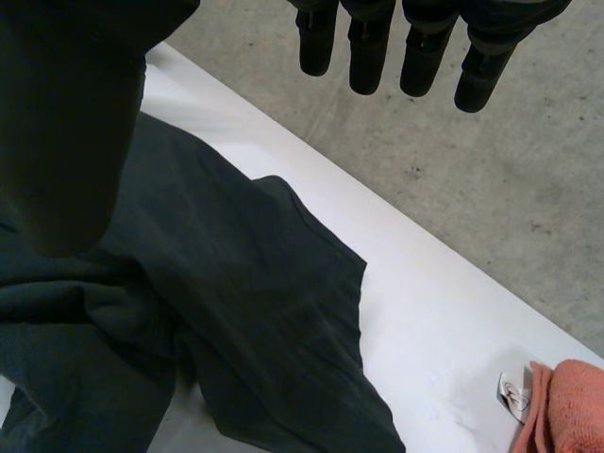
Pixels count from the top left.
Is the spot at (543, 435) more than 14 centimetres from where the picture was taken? yes
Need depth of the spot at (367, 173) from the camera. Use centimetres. Its depth is about 68.9 centimetres.
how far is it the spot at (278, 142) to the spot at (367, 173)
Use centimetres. roughly 17.5 centimetres
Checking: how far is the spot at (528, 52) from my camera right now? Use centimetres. Its depth is about 53.1 centimetres.
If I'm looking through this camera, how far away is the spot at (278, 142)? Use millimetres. The spot at (278, 142) sits about 639 millimetres away.
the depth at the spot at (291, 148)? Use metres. 0.648 metres or so.
